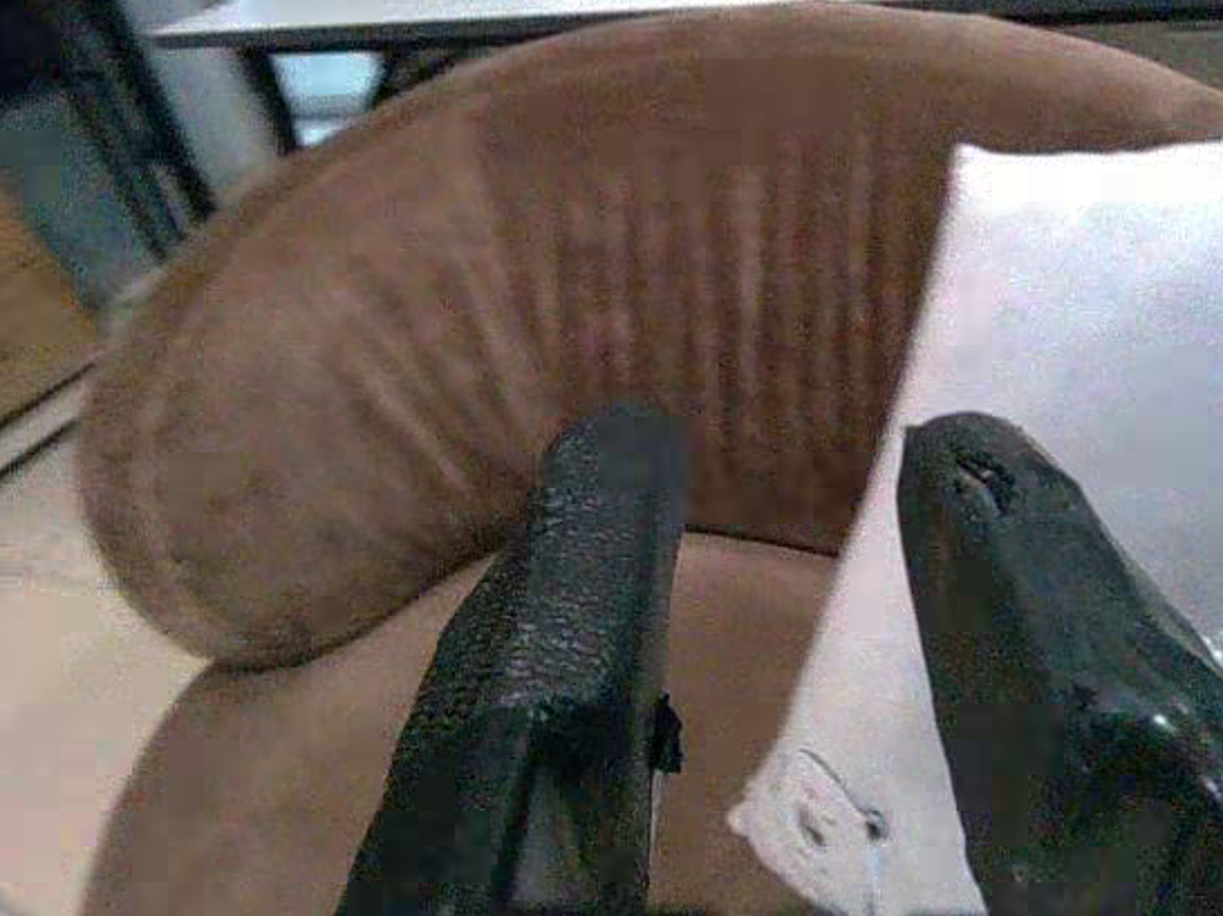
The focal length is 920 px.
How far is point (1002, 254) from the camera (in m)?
0.44
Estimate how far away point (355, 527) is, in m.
0.67
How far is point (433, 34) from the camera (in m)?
0.82
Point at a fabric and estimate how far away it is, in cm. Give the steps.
Position in the image: (677, 213)
Opposite edges: (631, 22), (737, 533)
Span in the image = sqrt((737 - 631)^2 + (533 - 22)^2) = 522 px
Actual span ≈ 40.7 cm
Distance from the camera = focal length * actual span / span in the image = 920 * 40.7 / 522 = 71.7 cm
